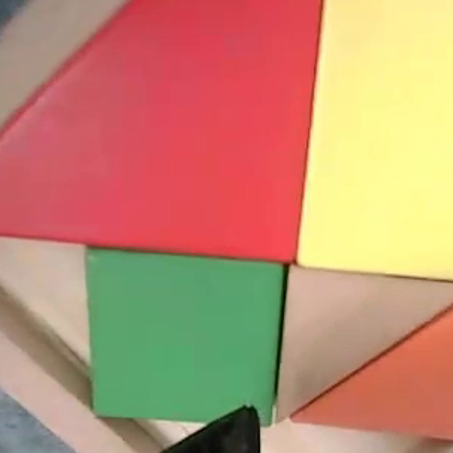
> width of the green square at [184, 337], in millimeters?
Approx. 39 millimeters
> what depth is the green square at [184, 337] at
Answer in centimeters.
Approx. 13.8 centimeters
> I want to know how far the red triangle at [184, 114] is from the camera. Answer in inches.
Approx. 4.7 inches
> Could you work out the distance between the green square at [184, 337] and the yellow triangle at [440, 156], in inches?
Approx. 2.4 inches
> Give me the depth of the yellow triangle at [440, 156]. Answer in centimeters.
Approx. 12.3 centimeters
